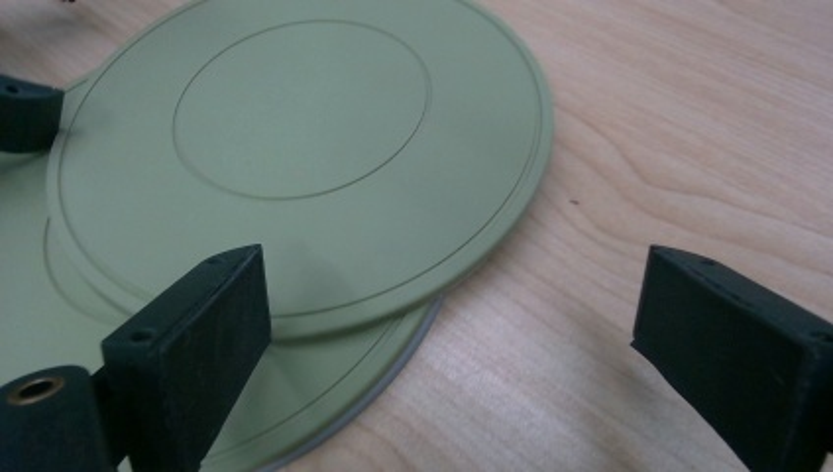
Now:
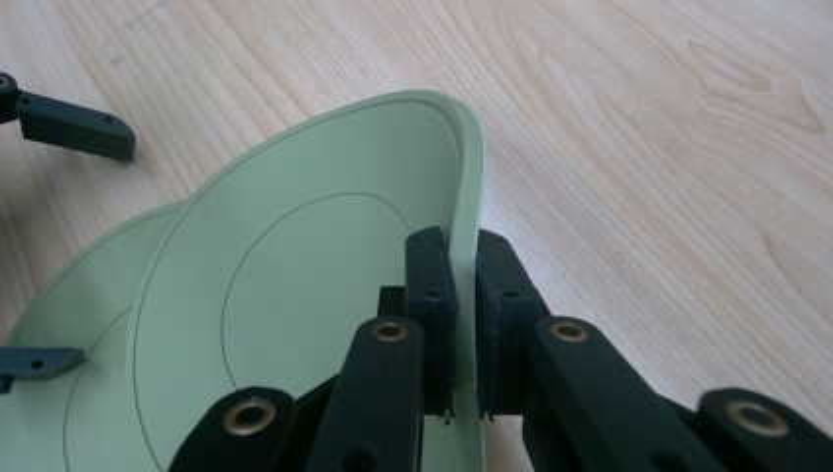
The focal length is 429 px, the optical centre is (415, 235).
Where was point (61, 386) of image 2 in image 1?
[33, 209]
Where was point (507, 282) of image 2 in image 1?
on the gripper
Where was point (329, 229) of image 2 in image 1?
[341, 20]
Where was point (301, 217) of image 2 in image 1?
[309, 19]
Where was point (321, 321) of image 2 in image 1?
[354, 83]
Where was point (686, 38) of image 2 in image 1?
out of view
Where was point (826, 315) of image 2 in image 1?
[782, 30]
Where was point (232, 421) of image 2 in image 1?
on the gripper
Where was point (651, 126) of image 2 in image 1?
out of view
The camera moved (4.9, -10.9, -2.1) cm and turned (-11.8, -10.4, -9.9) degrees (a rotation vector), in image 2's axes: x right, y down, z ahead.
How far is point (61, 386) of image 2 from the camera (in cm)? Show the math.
Same point in image 1: (33, 209)
Lens distortion: small
Corrected for the turn = (33, 209) rotated by (11.8, 10.4, 9.9) degrees = (157, 73)
Disparity in y = 73 − 386 = -313 px
Pixels from centre = 73 − 235 = -162 px
Depth = (focal length × move down − pixels from centre × move ahead) / disparity = (429 × (-10.9) − (-162) × (-2.1)) / (-313) = (-4676.1 − 340.2) / (-313) = -5016.3 / (-313) = 16.0 cm
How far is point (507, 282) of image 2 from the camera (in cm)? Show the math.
Same point in image 1: it moves with the camera, so can't triangulate
Depth by eye ≈ 8.2 cm
